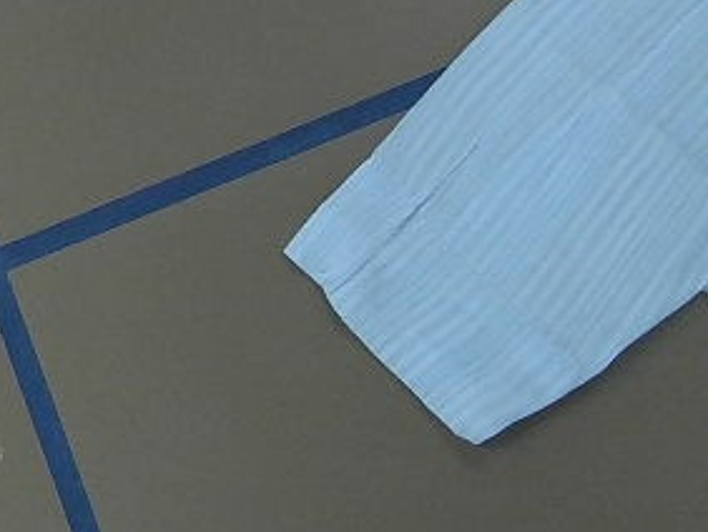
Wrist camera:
The range from the camera to the spot at pixel (151, 3) is 44.8 centimetres.
Relative to the camera, the spot at pixel (531, 224) sits at a depth of 44.9 centimetres.
The z-distance from the camera to the spot at pixel (164, 350) is 43.8 centimetres.
The spot at pixel (475, 412) sits 44.0 centimetres from the camera.
Judging by eye, the spot at pixel (315, 169) is 44.8 centimetres from the camera.
From where the picture was taken, the spot at pixel (297, 189) is about 44.7 centimetres away.
Measured in 3D, the distance from the spot at pixel (651, 46) to the spot at pixel (164, 350) is 21.7 centimetres.
The z-distance from the camera to the spot at pixel (651, 46) is 45.7 centimetres.
